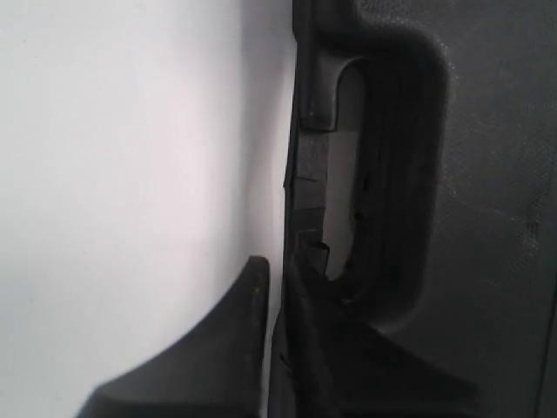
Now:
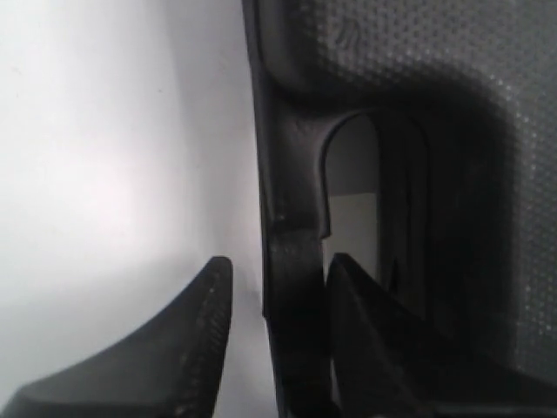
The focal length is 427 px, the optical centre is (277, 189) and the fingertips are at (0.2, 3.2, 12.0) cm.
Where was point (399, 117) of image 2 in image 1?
[384, 69]
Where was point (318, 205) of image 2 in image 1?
[332, 111]
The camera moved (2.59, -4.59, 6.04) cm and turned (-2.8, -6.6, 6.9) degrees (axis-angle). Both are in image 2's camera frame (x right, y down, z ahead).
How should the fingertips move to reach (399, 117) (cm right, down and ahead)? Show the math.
Same point in image 1: (384, 69)
Lens distortion: small
With the camera's turn undone = (384, 69) rotated by (2.8, 6.6, -6.9) degrees = (423, 26)
Disparity in y = 26 − 117 = -91 px
Pixels from centre = 26 − 189 = -163 px
Depth = (focal length × move down − pixels from centre × move ahead) ÷ disparity = (427 × (-4.59) − (-163) × 6.04) ÷ (-91) = (-1959.93 − (-984.52)) ÷ (-91) = -975.41 ÷ (-91) = 10.7 cm
Right of the camera = (x − centre x) × depth ÷ focal length = (399 − 277) × 10.7 ÷ 427 = 3.1 cm
Down from the camera = (y − centre y) × depth ÷ focal length = (117 − 189) × 10.7 ÷ 427 = -1.8 cm
Offset = (right, down, depth) − fingertips = (3.1, -1.8, 10.7) − (0.2, 3.2, 12.0) = (2.9, -5.0, -1.3) cm
If I closed now, would that point be between the fingertips? no
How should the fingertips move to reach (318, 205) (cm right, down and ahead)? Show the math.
Same point in image 1: (332, 111)
Lens distortion: small
With the camera's turn undone = (332, 111) rotated by (2.8, 6.6, -6.9) degrees = (372, 78)
Disparity in y = 78 − 205 = -127 px
Pixels from centre = 78 − 189 = -111 px
Depth = (focal length × move down − pixels from centre × move ahead) ÷ disparity = (427 × (-4.59) − (-111) × 6.04) ÷ (-127) = (-1959.93 − (-670.44)) ÷ (-127) = -1289.49 ÷ (-127) = 10.2 cm
Right of the camera = (x − centre x) × depth ÷ focal length = (318 − 277) × 10.2 ÷ 427 = 1.0 cm
Down from the camera = (y − centre y) × depth ÷ focal length = (205 − 189) × 10.2 ÷ 427 = 0.4 cm
Offset = (right, down, depth) − fingertips = (1.0, 0.4, 10.2) − (0.2, 3.2, 12.0) = (0.8, -2.8, -1.8) cm
If I closed now, would that point be between the fingertips? no
